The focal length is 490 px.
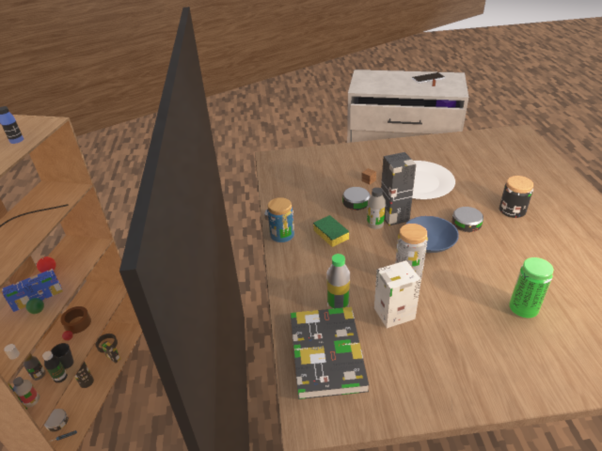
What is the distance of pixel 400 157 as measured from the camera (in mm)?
1372

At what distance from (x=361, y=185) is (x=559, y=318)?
0.711 m

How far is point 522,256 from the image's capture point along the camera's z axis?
4.365 ft

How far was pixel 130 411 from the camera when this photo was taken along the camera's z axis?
2.022 metres

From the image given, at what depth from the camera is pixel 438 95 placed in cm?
240.3

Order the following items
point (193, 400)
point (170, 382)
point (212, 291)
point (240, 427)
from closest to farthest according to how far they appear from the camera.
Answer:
1. point (170, 382)
2. point (193, 400)
3. point (212, 291)
4. point (240, 427)

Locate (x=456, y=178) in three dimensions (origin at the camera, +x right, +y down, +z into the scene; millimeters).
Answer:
(515, -154, 1630)

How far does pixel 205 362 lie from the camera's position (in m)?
1.050

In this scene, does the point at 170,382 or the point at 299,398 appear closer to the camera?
the point at 170,382

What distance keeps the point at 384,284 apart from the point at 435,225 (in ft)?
1.288

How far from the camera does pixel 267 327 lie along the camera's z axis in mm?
2331

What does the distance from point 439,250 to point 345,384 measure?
1.569ft

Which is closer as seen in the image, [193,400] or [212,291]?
[193,400]

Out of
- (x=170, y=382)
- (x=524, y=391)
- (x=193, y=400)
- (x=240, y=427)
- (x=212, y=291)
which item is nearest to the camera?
(x=170, y=382)

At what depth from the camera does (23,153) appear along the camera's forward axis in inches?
59.26

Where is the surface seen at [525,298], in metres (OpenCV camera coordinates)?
(0.513, 0.167, 1.126)

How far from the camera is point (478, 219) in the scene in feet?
4.611

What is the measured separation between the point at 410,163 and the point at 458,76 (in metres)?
1.464

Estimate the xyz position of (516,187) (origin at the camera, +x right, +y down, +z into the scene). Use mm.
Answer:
(612, -108, 1398)

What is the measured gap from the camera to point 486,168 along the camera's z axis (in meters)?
1.670

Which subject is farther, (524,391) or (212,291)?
(212,291)

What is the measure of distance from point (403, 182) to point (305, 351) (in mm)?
561

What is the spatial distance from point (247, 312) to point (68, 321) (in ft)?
2.612
